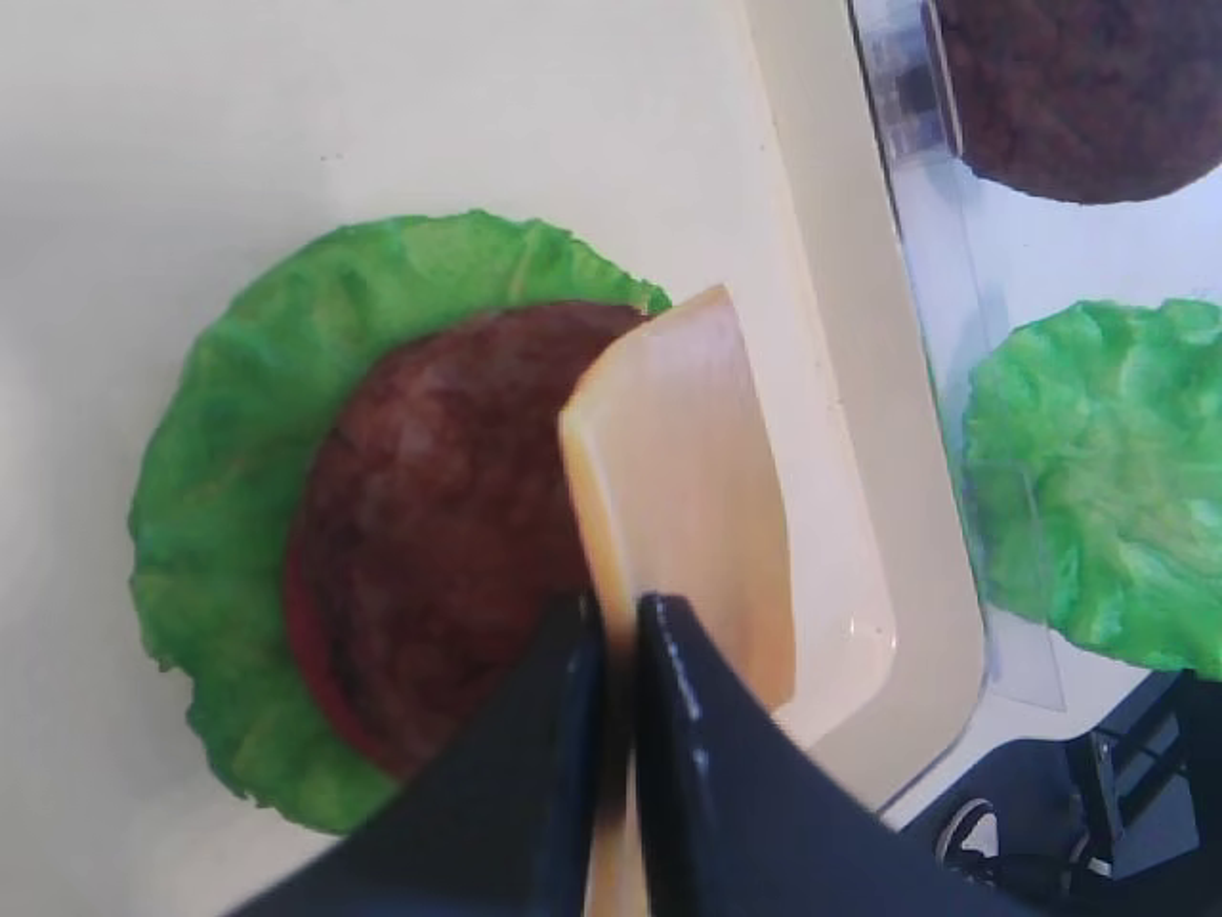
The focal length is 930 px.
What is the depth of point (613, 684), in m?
0.109
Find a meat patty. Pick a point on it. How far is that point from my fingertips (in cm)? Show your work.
Where the fingertips would meet: at (621, 633), depth ≈ 12.1 cm
Meat patty: at (434, 533), depth ≈ 15.7 cm
Forward = object depth - fingertip depth = 15.7 - 12.1 = 3.6 cm
Right of the fingertips ≈ -3.1 cm
Down from the fingertips ≈ -0.8 cm
Distance = √(forward² + right² + down²) = √(3.6² + (-3.1)² + (-0.8)²) = 4.8 cm
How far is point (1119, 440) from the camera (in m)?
0.272
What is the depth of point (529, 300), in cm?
18.2
